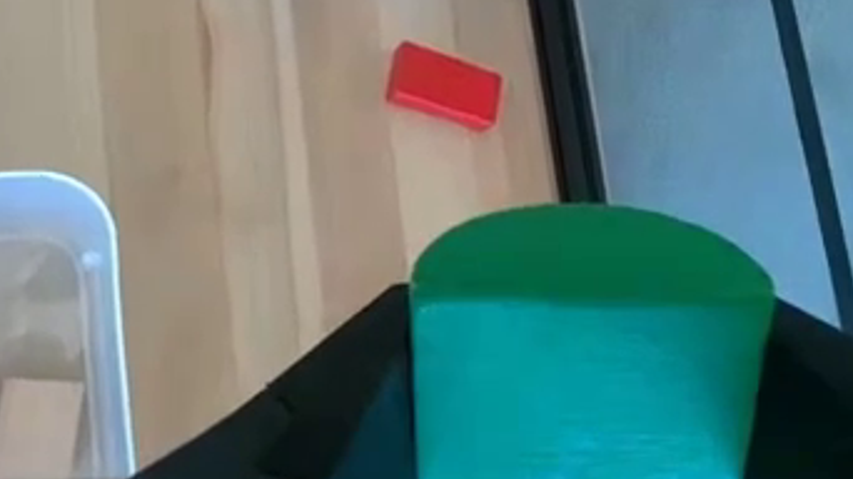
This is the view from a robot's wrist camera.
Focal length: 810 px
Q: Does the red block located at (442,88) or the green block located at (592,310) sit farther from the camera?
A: red block
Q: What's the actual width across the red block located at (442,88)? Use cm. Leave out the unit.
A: 3.5
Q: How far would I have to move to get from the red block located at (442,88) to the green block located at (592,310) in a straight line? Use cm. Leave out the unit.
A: 36.4
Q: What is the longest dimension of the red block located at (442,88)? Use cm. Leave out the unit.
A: 6.3
